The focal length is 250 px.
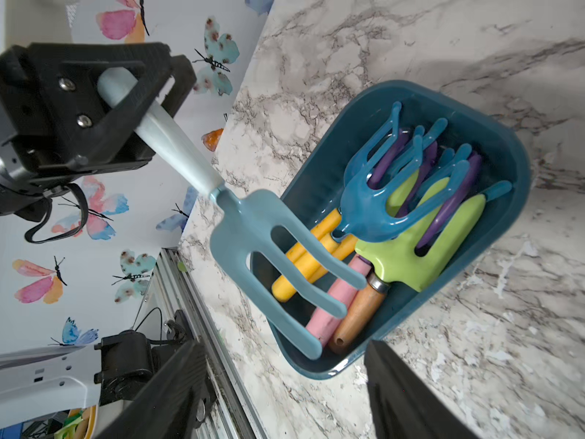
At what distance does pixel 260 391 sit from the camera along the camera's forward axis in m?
0.339

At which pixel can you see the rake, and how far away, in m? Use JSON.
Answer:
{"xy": [266, 243], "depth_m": 0.152}

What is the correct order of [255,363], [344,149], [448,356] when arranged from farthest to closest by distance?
1. [255,363]
2. [344,149]
3. [448,356]

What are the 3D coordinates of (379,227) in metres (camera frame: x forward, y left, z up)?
(0.214, -0.073, -0.007)

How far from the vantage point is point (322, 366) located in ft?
0.743

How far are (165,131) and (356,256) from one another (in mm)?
192

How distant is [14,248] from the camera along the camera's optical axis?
46.6 centimetres

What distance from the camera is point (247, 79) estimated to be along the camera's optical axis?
519 millimetres

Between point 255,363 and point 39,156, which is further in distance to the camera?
point 255,363

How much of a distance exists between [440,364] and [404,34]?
0.324 m

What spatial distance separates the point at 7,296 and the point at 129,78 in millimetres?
662

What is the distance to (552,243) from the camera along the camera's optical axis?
18.7 cm

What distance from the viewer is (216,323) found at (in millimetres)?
437

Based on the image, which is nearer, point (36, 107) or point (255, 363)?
point (36, 107)

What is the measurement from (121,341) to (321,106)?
46.6 cm

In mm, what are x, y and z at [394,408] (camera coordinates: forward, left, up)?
(76, -30, -53)

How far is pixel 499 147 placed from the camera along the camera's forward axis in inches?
6.87

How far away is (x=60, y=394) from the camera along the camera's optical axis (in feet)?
0.968
